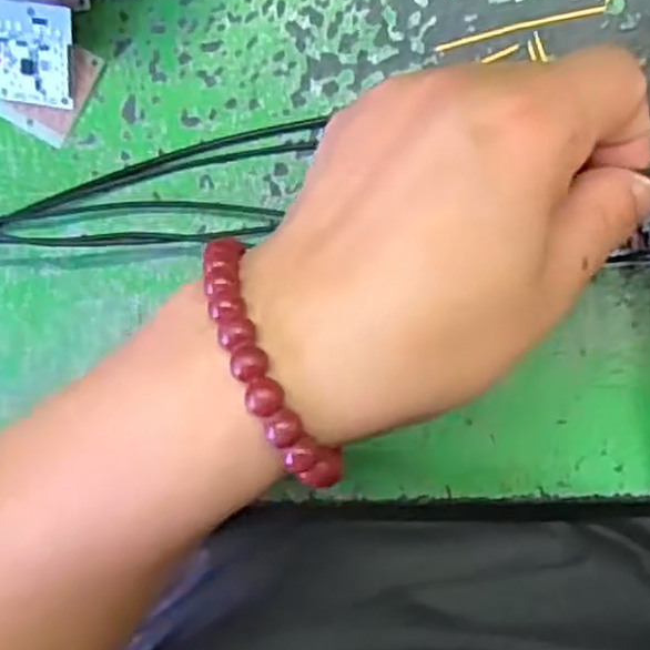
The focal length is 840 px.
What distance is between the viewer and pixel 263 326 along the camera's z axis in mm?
186

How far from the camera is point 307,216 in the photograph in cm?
19.7

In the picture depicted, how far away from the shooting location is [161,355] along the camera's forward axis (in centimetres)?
20.1

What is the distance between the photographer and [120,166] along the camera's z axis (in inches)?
10.76

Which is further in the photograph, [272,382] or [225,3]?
[225,3]

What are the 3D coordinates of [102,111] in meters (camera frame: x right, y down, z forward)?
(-0.071, -0.069, 0.271)

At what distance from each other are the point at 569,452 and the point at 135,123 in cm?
17.2

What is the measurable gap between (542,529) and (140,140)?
0.642ft

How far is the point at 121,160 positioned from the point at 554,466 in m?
0.168

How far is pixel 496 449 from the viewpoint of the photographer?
0.875 feet

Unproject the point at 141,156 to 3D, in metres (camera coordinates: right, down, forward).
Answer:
(-0.059, -0.055, 0.272)

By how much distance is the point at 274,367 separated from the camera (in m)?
0.183

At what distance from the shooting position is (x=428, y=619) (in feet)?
0.905

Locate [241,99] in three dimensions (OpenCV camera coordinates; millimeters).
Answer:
(-27, -72, 264)

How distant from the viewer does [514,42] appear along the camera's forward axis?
24.8 centimetres

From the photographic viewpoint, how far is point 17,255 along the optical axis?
28.3cm

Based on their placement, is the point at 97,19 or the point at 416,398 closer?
the point at 416,398

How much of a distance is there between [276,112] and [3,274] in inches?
4.08

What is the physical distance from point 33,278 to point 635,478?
202mm

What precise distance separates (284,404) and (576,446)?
12.2 cm
